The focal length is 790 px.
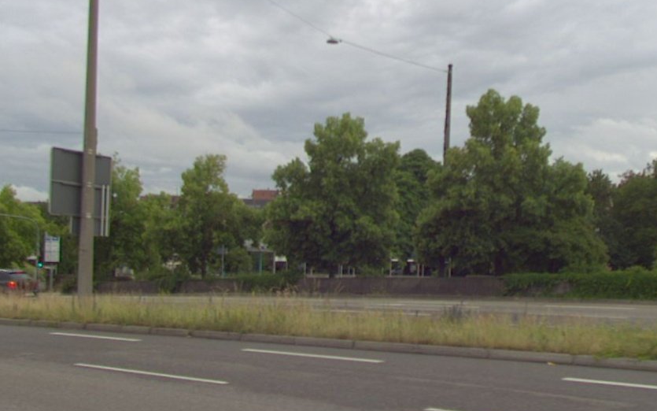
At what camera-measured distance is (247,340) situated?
16.2 m

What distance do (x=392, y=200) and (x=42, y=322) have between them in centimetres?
2454

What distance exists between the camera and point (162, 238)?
49861 millimetres

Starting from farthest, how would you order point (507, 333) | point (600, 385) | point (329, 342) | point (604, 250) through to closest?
1. point (604, 250)
2. point (329, 342)
3. point (507, 333)
4. point (600, 385)

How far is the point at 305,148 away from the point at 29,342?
103ft

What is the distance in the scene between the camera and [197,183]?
5044cm

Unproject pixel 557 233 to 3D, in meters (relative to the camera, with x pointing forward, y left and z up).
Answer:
(34.63, -10.23, -1.20)

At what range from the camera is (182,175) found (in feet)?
165

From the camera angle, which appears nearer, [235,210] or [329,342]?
[329,342]

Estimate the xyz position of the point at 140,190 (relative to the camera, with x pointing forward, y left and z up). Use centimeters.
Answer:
(5796, 1367, 108)

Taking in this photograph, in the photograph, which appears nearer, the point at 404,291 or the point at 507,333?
the point at 507,333

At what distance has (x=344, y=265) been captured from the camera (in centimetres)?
4186

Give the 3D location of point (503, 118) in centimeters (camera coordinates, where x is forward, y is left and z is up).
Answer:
(3691, -824, 398)

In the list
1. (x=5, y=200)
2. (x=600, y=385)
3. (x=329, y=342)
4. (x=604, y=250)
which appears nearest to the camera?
(x=600, y=385)

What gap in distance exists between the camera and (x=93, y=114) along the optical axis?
22.7 meters

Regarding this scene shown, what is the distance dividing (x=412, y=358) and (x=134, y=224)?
139 feet

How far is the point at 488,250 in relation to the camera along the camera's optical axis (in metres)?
35.7

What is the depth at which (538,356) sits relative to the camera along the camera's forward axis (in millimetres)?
13019

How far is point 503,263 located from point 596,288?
492 centimetres

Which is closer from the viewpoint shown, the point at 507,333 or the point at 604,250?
the point at 507,333

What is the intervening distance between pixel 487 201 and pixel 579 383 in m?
25.0

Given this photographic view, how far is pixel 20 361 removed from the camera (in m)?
12.1

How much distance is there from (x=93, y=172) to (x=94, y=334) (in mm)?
5530
